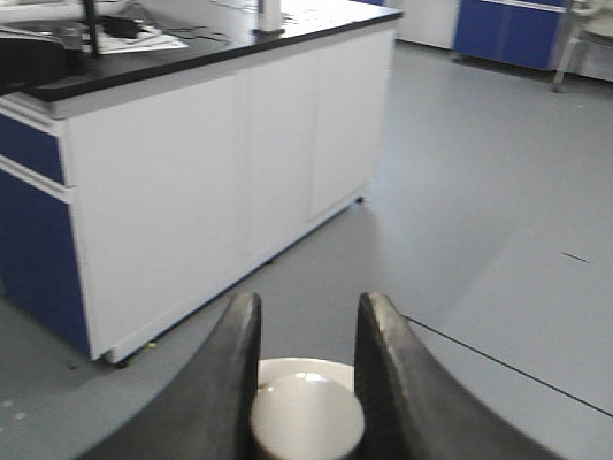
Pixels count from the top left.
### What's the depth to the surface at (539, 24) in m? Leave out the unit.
4.07

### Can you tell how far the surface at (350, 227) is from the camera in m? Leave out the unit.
2.20

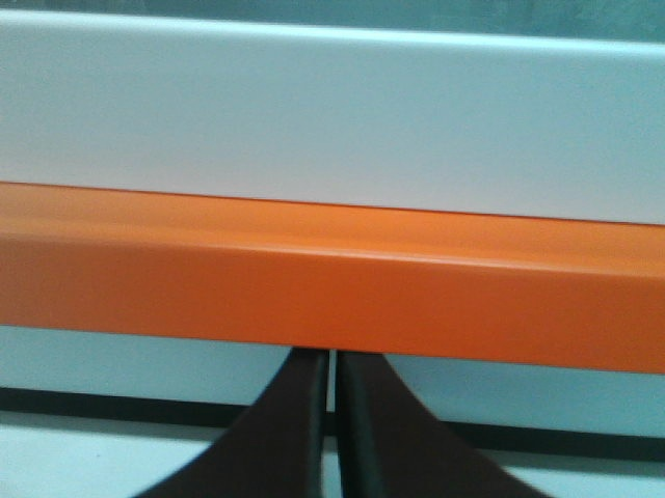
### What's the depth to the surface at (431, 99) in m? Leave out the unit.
0.10

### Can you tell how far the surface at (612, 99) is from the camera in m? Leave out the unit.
0.10

